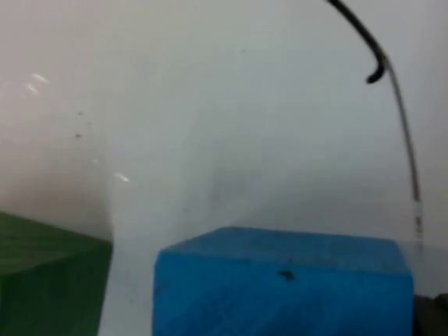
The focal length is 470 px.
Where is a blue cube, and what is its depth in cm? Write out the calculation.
Position in the image: (282, 305)
Edge pixels: (153, 301), (413, 301)
Span in pixels = 413 - 153 = 260 px
Physical span ~ 5.0 cm
Distance from the camera = focal length * physical span / span in pixels = 470 * 5.0 / 260 = 9.0 cm
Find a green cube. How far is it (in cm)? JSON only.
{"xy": [47, 297], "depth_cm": 12.0}
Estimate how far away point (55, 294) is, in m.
0.123
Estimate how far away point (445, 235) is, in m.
0.131
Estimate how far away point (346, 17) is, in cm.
13.4
